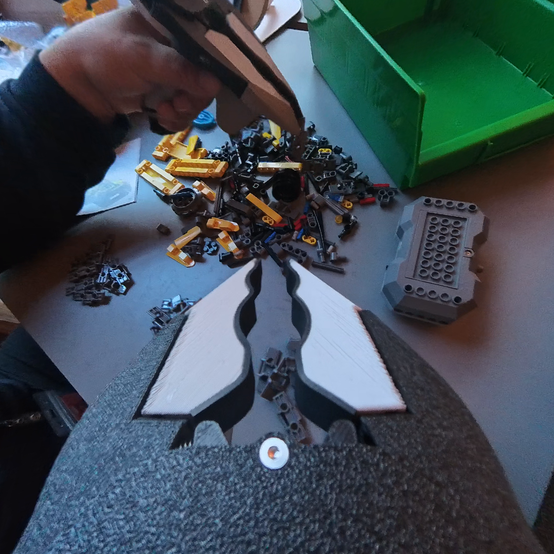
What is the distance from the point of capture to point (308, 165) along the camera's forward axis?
0.303 meters

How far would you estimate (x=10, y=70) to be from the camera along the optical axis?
51.6 centimetres

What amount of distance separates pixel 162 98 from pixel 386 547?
309 mm

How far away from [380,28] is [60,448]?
2.281 feet

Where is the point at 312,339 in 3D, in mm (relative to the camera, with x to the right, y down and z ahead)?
(12, 21, 83)

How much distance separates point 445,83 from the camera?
320mm

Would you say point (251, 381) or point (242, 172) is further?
point (242, 172)

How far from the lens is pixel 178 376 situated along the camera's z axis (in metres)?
0.070

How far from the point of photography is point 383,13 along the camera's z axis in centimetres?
36.6

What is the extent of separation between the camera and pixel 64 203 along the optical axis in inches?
11.25

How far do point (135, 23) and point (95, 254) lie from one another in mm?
226

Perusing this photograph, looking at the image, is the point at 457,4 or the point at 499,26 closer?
the point at 499,26

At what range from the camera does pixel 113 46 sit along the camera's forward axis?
20.5 centimetres

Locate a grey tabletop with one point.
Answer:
(467, 397)

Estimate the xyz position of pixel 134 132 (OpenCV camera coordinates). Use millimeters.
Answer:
(-222, -222, 411)

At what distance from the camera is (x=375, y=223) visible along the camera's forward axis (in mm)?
263

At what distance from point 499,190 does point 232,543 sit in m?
0.330

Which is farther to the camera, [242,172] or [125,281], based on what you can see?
[242,172]
